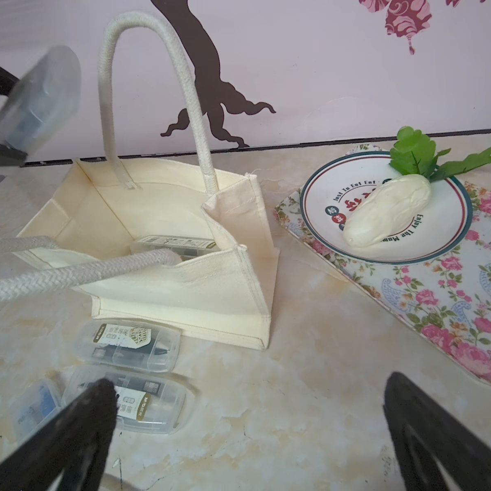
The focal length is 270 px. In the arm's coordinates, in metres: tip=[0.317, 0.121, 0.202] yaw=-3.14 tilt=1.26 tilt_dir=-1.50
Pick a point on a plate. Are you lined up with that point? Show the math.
Plate: at (348, 178)
Spot straight below the gripper: (298, 475)
Gap right in the image ≈ 0.115 m
Gap up in the image ≈ 0.325 m
Image right, in the arm's axes = (cos(yaw), sin(yaw)) = (cos(-3.14), sin(-3.14)) = (-1.000, -0.002)
Image up, in the arm's axes = (-sin(yaw), cos(yaw)) = (0.002, -1.000)
Move = gap right * image right + gap up * image up = 0.115 * (-1.000, -0.002) + 0.325 * (0.002, -1.000) = (-0.114, -0.325) m
Goal = tip + move = (0.317, 0.121) + (-0.114, -0.325) = (0.203, -0.204) m
Distance to move = sqrt((-0.114)^2 + (-0.325)^2) = 0.344 m
Lined up (within 0.02 m)? 0.344 >= 0.02, so no
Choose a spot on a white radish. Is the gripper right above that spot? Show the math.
White radish: at (384, 213)
Spot straight below the gripper: (298, 475)
Gap right in the image ≈ 0.126 m
Gap up in the image ≈ 0.210 m
Image right, in the arm's axes = (cos(yaw), sin(yaw)) = (cos(-3.14), sin(-3.14)) = (-1.000, -0.002)
Image up, in the arm's axes = (-sin(yaw), cos(yaw)) = (0.002, -1.000)
Move = gap right * image right + gap up * image up = 0.126 * (-1.000, -0.002) + 0.210 * (0.002, -1.000) = (-0.126, -0.210) m
Goal = tip + move = (0.317, 0.121) + (-0.126, -0.210) = (0.191, -0.089) m
Distance to move = sqrt((-0.126)^2 + (-0.210)^2) = 0.245 m
Lined up (within 0.02 m)? 0.245 >= 0.02, so no
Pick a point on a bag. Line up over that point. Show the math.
Bag: at (117, 201)
Spot straight below the gripper: (298, 475)
Gap right in the image ≈ -0.189 m
Gap up in the image ≈ 0.237 m
Image right, in the arm's axes = (cos(yaw), sin(yaw)) = (cos(-3.14), sin(-3.14)) = (-1.000, -0.002)
Image up, in the arm's axes = (-sin(yaw), cos(yaw)) = (0.002, -1.000)
Move = gap right * image right + gap up * image up = -0.189 * (-1.000, -0.002) + 0.237 * (0.002, -1.000) = (0.189, -0.237) m
Goal = tip + move = (0.317, 0.121) + (0.189, -0.237) = (0.506, -0.116) m
Distance to move = sqrt(0.189^2 + (-0.237)^2) = 0.303 m
Already lined up (within 0.02 m)? 0.303 >= 0.02, so no
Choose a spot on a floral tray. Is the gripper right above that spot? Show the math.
Floral tray: at (487, 299)
Spot straight below the gripper: (298, 475)
Gap right in the image ≈ 0.207 m
Gap up in the image ≈ 0.129 m
Image right, in the arm's axes = (cos(yaw), sin(yaw)) = (cos(-3.14), sin(-3.14)) = (-1.000, -0.002)
Image up, in the arm's axes = (-sin(yaw), cos(yaw)) = (0.002, -1.000)
Move = gap right * image right + gap up * image up = 0.207 * (-1.000, -0.002) + 0.129 * (0.002, -1.000) = (-0.207, -0.129) m
Goal = tip + move = (0.317, 0.121) + (-0.207, -0.129) = (0.110, -0.008) m
Distance to move = sqrt((-0.207)^2 + (-0.129)^2) = 0.244 m
Lined up (within 0.02 m)? 0.244 >= 0.02, so no
